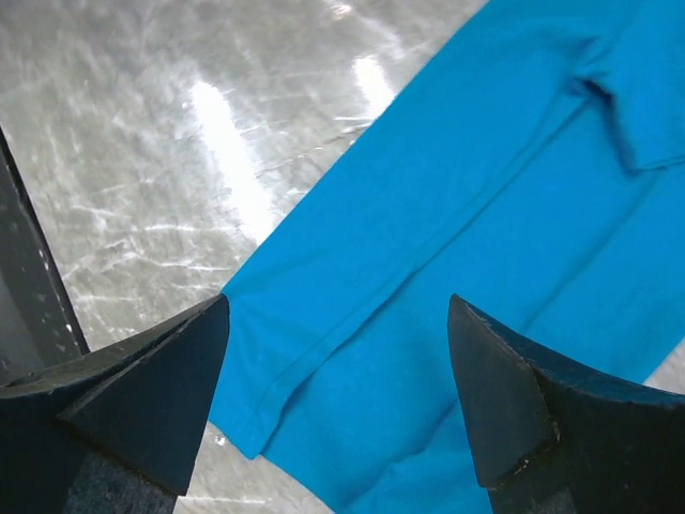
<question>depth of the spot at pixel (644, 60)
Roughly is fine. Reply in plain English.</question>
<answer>The camera sees the spot at pixel (644, 60) at a depth of 28 cm.</answer>
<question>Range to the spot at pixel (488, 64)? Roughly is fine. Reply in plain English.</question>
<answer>The distance from the camera to the spot at pixel (488, 64) comes out to 29 cm.</answer>
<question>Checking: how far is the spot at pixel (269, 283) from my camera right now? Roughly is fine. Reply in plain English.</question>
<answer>The spot at pixel (269, 283) has a depth from the camera of 31 cm.</answer>
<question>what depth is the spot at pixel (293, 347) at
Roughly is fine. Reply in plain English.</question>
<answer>In camera coordinates, the spot at pixel (293, 347) has a depth of 31 cm.</answer>
